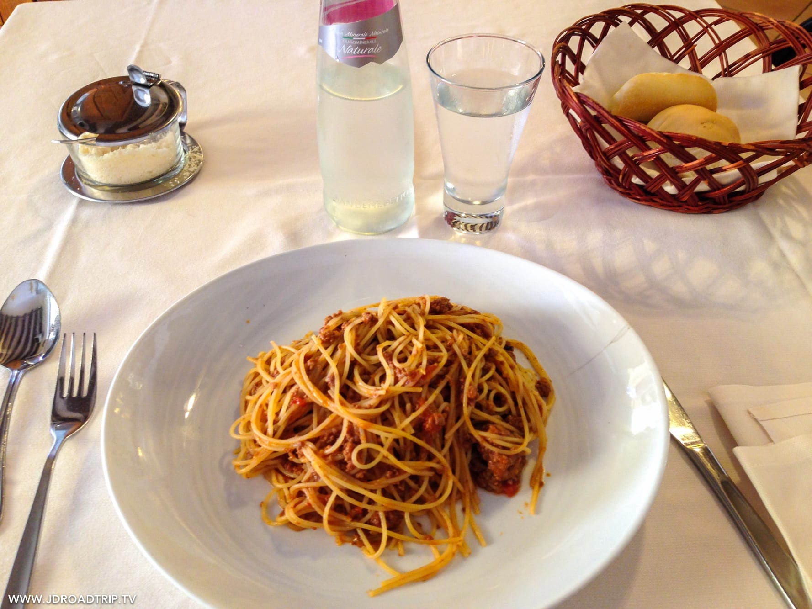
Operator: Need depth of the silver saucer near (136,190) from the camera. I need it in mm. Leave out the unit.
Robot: 651
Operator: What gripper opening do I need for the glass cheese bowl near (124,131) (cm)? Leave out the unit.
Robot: 9.5
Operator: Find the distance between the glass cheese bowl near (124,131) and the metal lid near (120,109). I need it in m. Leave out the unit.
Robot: 0.025
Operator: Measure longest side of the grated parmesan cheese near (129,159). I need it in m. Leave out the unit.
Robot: 0.083
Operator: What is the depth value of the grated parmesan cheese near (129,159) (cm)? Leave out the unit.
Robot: 63.0
